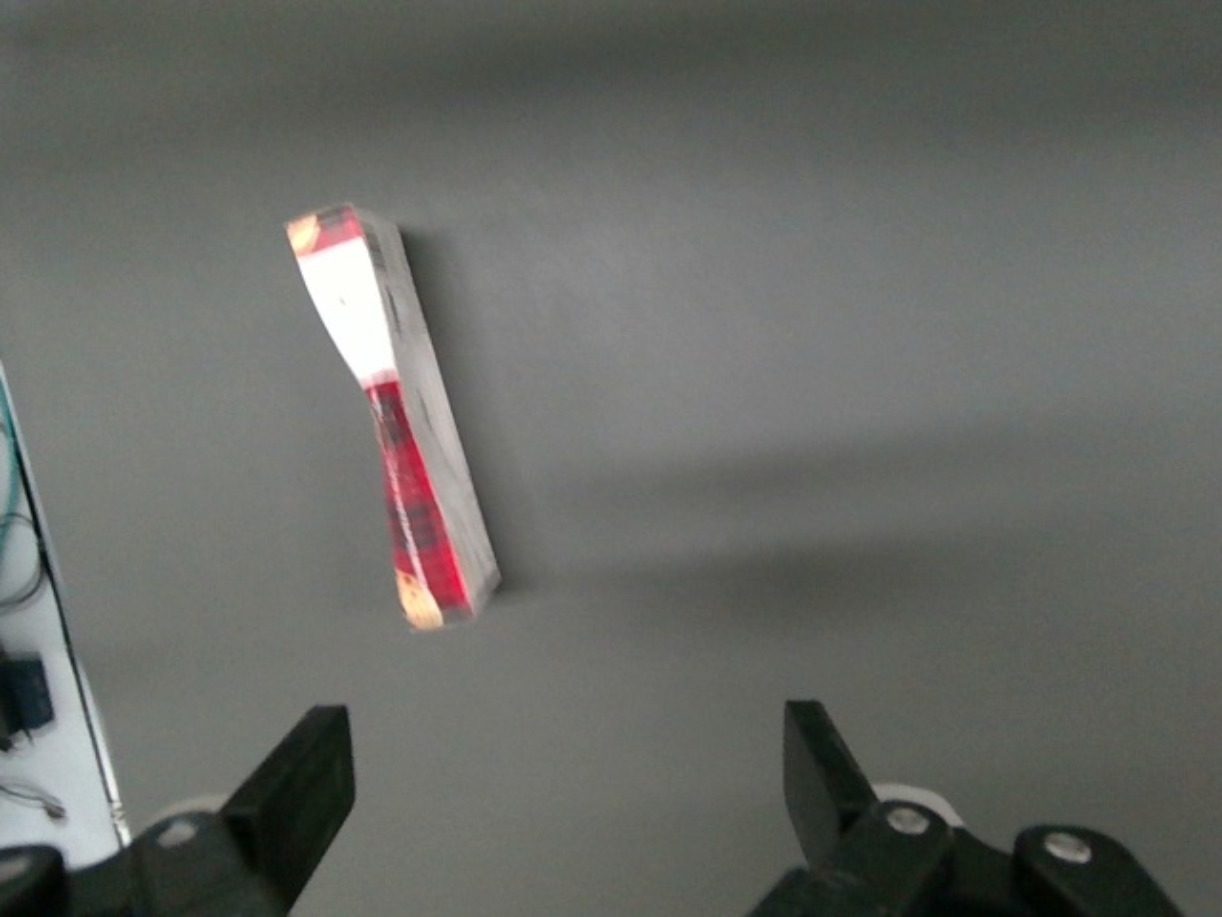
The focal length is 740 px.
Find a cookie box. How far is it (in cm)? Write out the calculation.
Pixel: (394, 430)
Edge pixels: (335, 206), (462, 619)
Apparent span = √((462 − 335)² + (619 − 206)²) = 432 px
Physical span ≈ 23.8 cm
Depth = focal length × physical span ÷ apparent span = 740 × 23.8 ÷ 432 = 40.8 cm
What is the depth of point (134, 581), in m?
0.53
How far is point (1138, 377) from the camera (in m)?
0.44
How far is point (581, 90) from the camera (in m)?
0.45
